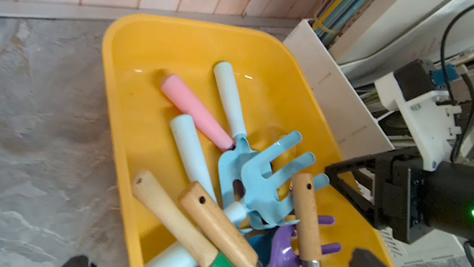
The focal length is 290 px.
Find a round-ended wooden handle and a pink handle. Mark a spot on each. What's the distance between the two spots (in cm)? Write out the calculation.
Round-ended wooden handle: pixel (147, 188), depth: about 22.7 cm
Pink handle: pixel (176, 91), depth: about 30.9 cm
Difference across the image: about 7.3 cm
Depth difference = 30.9 - 22.7 = 8.2 cm
Straight-line distance = sqrt(difference across the image^2 + depth difference^2) = sqrt(7.3^2 + 8.2^2) = 11.0 cm
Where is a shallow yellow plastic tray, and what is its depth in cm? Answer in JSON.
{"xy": [153, 47], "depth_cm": 30.3}
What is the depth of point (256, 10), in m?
0.54
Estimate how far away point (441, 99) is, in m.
0.26
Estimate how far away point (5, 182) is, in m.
0.23
